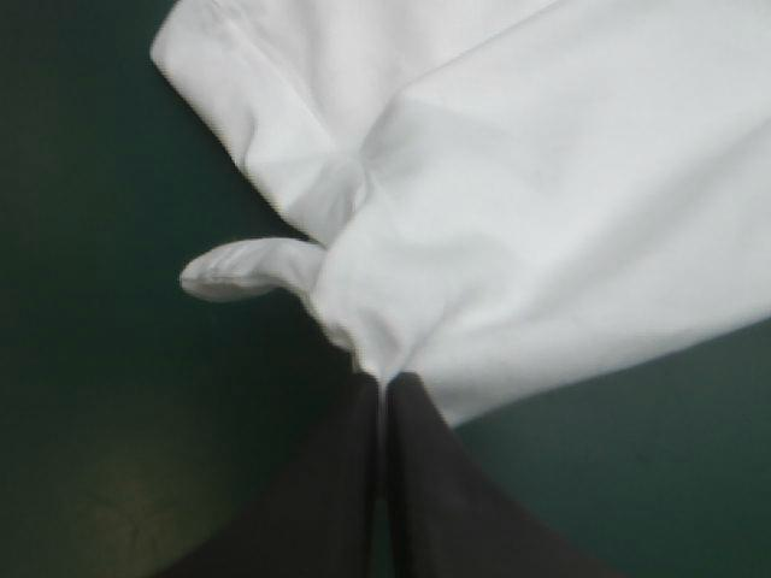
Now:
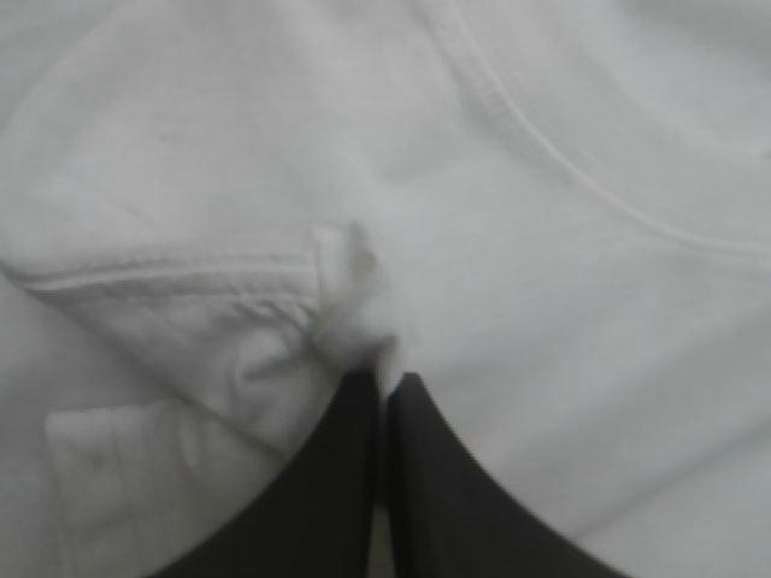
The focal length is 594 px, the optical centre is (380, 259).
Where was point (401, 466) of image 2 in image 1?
on the gripper
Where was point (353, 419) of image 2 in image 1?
on the gripper
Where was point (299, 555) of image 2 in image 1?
on the gripper
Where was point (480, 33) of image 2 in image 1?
out of view
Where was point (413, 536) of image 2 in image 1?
on the gripper
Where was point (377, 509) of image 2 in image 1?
on the gripper
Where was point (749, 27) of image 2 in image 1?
out of view
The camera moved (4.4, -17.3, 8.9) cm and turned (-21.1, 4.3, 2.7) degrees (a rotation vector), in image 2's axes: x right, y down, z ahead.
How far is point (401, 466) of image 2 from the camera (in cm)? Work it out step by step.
Match in image 1: it moves with the camera, so can't triangulate
Estimated depth ≈ 8.7 cm
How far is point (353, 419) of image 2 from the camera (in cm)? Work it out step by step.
Match in image 1: it moves with the camera, so can't triangulate
Estimated depth ≈ 9.6 cm
